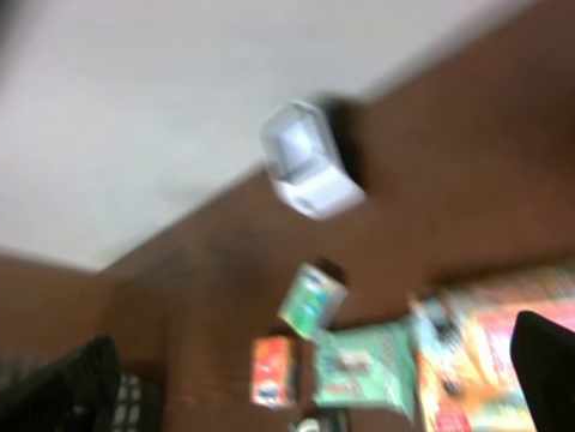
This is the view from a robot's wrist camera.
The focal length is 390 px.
Q: depth of the point at (389, 353)
No need to be exact. Tell me briefly.
A: Roughly 0.35 m.
Q: Estimate the distance from the camera to the point at (431, 213). No need to be exact. Tell me briefly.
A: Looks like 0.40 m.
Q: Straight-line distance, the point at (404, 358) to the point at (431, 213)? No need to be exact. Tell me briefly.
A: Somewhere around 0.15 m.
Q: Tell me how far into the scene the point at (404, 358) sits, measured from the camera. No need to be exact. Tell me briefly.
A: 0.34 m or so.
Q: Depth estimate for the point at (294, 198), please. No need to be exact. Tell me briefly.
A: Looks like 0.48 m.
